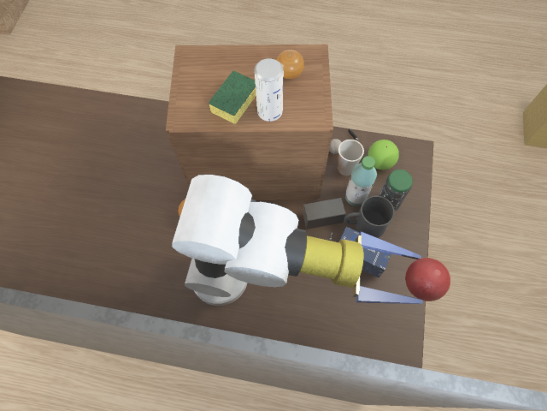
**Quick one: the mug at 374,215 nearer the lens than the can at 269,89?**
nope

**Quick one: pixel 386,166 nearer the lens than pixel 533,145?**
yep

**Quick one: pixel 288,330 nearer the lens than pixel 414,122?**
yep

**Quick one: pixel 243,63 nearer the lens than pixel 371,220?**
yep

